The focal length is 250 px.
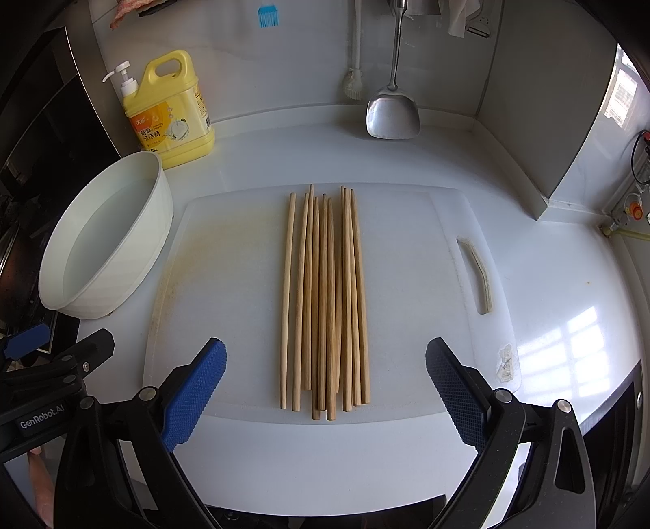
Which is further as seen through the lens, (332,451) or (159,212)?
(159,212)

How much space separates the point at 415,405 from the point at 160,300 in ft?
0.93

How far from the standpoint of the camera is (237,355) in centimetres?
21.2

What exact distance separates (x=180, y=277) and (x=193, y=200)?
13.2cm

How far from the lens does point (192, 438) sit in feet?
0.58

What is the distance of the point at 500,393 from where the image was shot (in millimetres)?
63

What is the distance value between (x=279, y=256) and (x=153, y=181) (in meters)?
0.29

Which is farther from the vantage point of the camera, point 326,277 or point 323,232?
point 323,232

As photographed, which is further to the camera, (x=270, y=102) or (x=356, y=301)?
(x=270, y=102)

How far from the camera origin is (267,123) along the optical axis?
1.348 feet

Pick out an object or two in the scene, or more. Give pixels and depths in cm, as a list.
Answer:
- brush (356, 81): 34.0 cm
- metal spatula (392, 109): 33.5 cm
- white cutting board (228, 284): 24.6 cm

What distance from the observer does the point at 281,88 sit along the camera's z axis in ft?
1.17

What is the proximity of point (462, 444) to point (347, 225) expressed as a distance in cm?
25.1

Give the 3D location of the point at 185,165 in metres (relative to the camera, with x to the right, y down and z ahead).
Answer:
(-0.265, -0.209, 0.382)

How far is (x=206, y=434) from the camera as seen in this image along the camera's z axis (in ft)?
0.58

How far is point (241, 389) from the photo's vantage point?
0.20 meters

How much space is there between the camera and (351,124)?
41.5 centimetres

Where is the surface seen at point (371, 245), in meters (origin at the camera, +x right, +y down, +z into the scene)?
(0.047, -0.033, 0.262)
